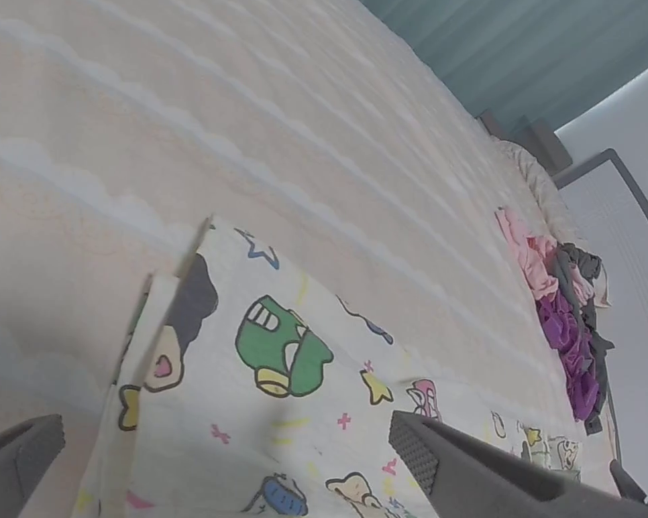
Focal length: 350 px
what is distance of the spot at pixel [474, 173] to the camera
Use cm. 71.6 centimetres
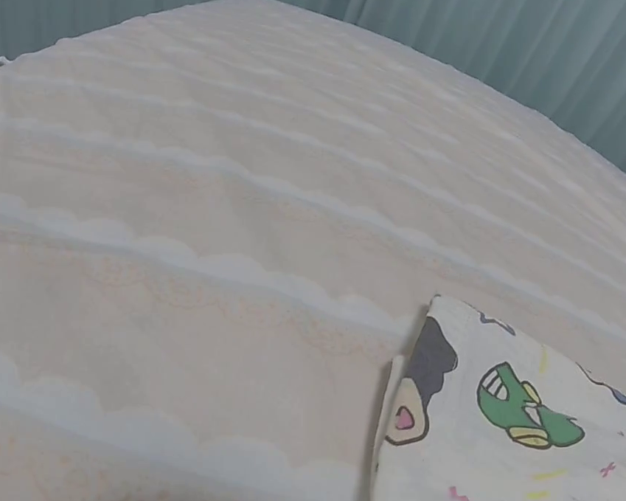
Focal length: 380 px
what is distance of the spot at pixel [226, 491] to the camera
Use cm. 8.9 centimetres
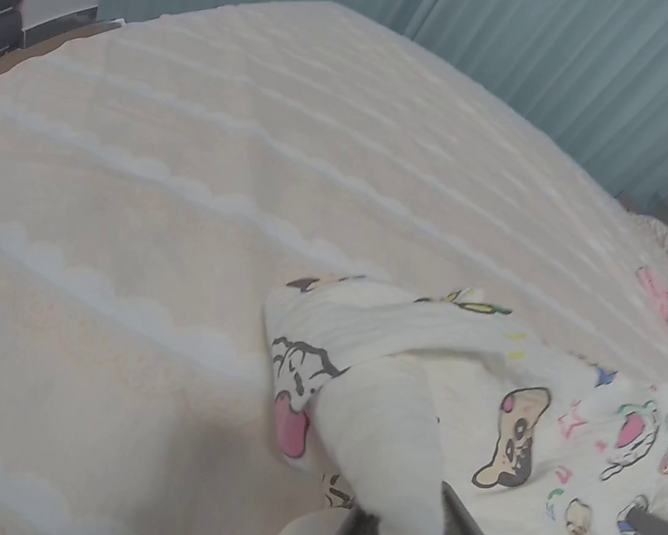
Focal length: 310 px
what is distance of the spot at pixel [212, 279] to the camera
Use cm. 14.3 centimetres
